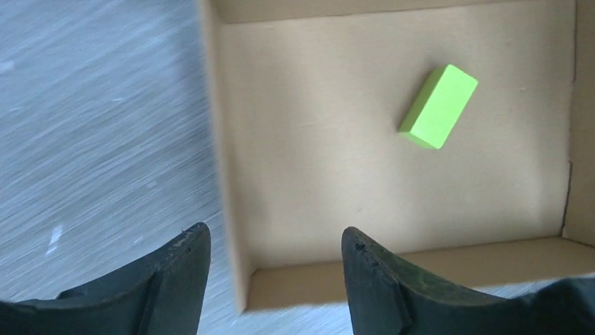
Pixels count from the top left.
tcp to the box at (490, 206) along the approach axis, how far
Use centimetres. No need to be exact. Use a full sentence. For the fingertips to be even with the box at (490, 206), the arm must advance 7 cm.
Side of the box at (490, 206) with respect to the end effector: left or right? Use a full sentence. Aligning the TCP with the box at (490, 206) requires a shift to the right.
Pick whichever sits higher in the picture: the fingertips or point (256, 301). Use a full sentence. In the picture, the fingertips appear higher than point (256, 301).
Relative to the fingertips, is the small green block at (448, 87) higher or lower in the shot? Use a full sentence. In the shot, the small green block at (448, 87) appears higher than the fingertips.
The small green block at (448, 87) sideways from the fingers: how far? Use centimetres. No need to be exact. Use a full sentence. The lateral offset of the small green block at (448, 87) from the gripper fingertips is 11 cm to the right.
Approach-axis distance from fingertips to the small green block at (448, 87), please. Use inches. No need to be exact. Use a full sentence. Projected onto the approach axis, the distance from the fingertips to the small green block at (448, 87) comes to 4 in.
